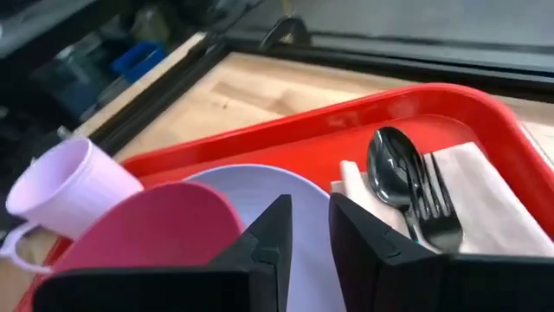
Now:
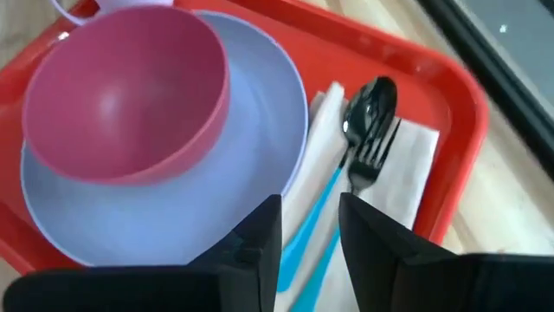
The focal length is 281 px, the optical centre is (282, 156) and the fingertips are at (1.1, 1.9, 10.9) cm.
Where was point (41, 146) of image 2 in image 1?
out of view
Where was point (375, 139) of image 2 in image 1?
[422, 186]
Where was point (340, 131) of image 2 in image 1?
[381, 203]
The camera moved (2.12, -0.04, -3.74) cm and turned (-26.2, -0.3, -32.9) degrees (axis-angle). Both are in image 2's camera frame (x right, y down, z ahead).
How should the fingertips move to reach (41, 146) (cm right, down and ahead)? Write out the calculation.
Match in image 1: out of view, so can't triangulate
Depth by eye: about 18.6 cm
Right of the camera: about -16.2 cm
Down from the camera: about -0.7 cm
Offset = (right, down, depth) - fingertips = (-16.2, -0.7, 18.6) - (1.1, 1.9, 10.9) = (-17.3, -2.6, 7.7) cm
Between the fingers? no
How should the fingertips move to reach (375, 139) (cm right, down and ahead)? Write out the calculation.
Match in image 1: (422, 186)
Lens distortion: small
Corrected for the turn = (422, 186) rotated by (26.2, 0.3, 32.9) degrees = (420, 135)
Parallax in x = 420 - 375 = 45 px
Pixels from centre = 420 - 282 = 138 px
Depth = (focal length * move right - pixels from centre * move ahead) / parallax = (281 * 2.12 - 138 * (-3.74)) / 45 = (595.72 - (-516.12)) / 45 = 1111.84 / 45 = 24.7 cm
Right of the camera = (x - centre x) * depth / focal length = (375 - 282) * 24.7 / 281 = 8.2 cm
Down from the camera = (y - centre y) * depth / focal length = (139 - 156) * 24.7 / 281 = -1.5 cm
Offset = (right, down, depth) - fingertips = (8.2, -1.5, 24.7) - (1.1, 1.9, 10.9) = (7.1, -3.4, 13.8) cm
Between the fingers? no
